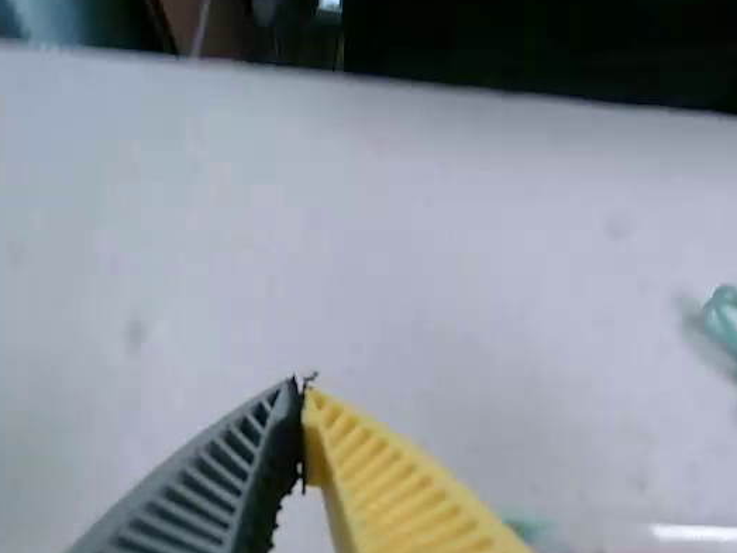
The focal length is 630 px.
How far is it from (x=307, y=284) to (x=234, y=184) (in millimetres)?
91

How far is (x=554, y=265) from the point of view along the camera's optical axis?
38.3 centimetres

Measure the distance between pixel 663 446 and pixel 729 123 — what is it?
0.258m

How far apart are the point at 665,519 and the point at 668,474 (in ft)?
0.075

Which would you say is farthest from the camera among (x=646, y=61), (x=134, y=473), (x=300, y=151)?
(x=646, y=61)

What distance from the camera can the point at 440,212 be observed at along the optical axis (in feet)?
1.324

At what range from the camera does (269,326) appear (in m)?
0.353

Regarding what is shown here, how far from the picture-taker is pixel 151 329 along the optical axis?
13.73 inches

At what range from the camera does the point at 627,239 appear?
0.397m

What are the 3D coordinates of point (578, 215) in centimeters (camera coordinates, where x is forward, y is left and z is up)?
(40.7, -13.1, 3.8)

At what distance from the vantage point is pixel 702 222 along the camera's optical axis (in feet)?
1.334

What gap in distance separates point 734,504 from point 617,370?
0.081m

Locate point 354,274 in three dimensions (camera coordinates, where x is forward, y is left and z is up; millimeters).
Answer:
(374, 8, 1)

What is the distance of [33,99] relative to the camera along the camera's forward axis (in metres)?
0.442

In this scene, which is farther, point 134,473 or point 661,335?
point 661,335

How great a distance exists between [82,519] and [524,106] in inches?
14.90

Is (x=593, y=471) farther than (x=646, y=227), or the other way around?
(x=646, y=227)

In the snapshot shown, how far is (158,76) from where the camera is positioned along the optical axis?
0.465 meters

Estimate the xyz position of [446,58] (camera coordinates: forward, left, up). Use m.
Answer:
(0.567, -0.067, 0.190)

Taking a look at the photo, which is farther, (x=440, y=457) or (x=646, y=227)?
(x=646, y=227)

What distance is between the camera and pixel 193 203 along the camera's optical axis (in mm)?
399

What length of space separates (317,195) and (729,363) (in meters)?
0.254

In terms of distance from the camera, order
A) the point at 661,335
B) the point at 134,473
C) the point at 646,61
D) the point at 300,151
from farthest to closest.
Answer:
1. the point at 646,61
2. the point at 300,151
3. the point at 661,335
4. the point at 134,473
